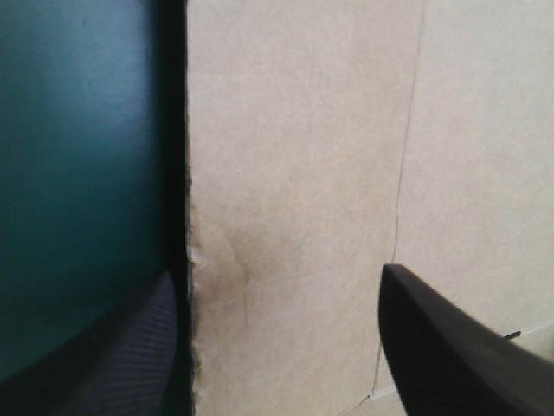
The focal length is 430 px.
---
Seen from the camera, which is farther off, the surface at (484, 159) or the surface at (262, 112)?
the surface at (484, 159)
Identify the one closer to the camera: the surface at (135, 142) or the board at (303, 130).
the surface at (135, 142)
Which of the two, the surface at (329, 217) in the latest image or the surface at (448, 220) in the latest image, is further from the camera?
the surface at (448, 220) in the latest image
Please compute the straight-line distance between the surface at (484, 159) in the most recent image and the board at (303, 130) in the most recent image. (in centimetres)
11cm
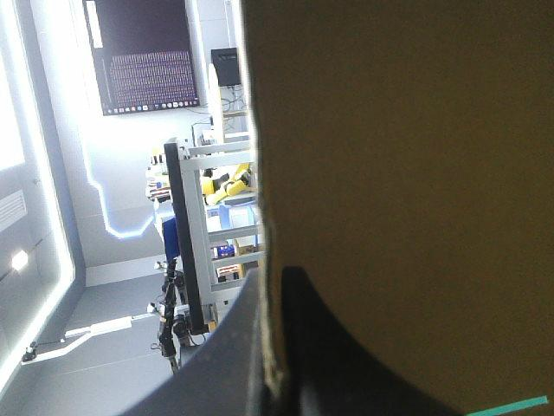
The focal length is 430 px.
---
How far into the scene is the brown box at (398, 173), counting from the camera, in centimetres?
15cm
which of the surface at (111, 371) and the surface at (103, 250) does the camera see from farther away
the surface at (103, 250)
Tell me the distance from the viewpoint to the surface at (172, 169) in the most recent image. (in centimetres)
154cm
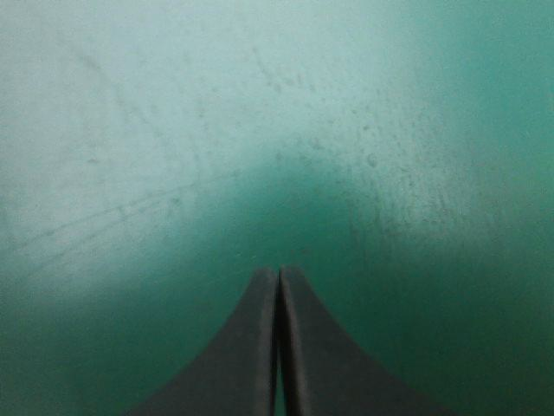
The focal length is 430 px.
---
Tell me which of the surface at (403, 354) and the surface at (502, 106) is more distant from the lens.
the surface at (502, 106)
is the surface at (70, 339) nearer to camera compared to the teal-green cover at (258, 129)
yes
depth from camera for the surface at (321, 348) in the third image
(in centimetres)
8cm
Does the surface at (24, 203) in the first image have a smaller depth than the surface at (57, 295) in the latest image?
yes
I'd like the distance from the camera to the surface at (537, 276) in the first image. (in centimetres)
26cm
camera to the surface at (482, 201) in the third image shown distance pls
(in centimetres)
39cm
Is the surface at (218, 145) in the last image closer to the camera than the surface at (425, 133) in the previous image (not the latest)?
no
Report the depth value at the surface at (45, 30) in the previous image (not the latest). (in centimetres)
405cm
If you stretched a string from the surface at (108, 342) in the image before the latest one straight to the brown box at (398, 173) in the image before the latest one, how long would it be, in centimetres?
413cm
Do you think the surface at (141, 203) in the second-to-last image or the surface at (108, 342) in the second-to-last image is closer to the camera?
the surface at (108, 342) in the second-to-last image
